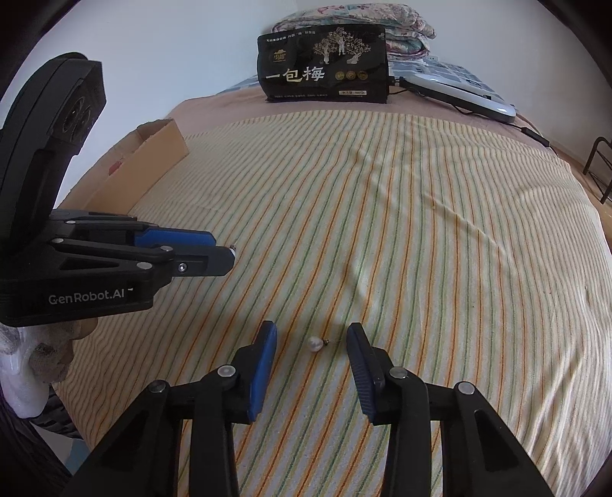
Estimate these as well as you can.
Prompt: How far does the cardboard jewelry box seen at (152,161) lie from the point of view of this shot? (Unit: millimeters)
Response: about 245 millimeters

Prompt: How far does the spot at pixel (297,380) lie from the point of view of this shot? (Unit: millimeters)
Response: about 114 millimeters

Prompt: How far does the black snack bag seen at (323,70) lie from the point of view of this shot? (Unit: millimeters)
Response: about 299 millimeters

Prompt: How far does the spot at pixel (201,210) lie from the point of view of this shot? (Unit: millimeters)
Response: about 204 millimeters

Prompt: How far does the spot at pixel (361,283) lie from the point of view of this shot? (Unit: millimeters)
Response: about 140 millimeters

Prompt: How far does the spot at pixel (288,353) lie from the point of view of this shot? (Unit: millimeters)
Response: about 123 millimeters

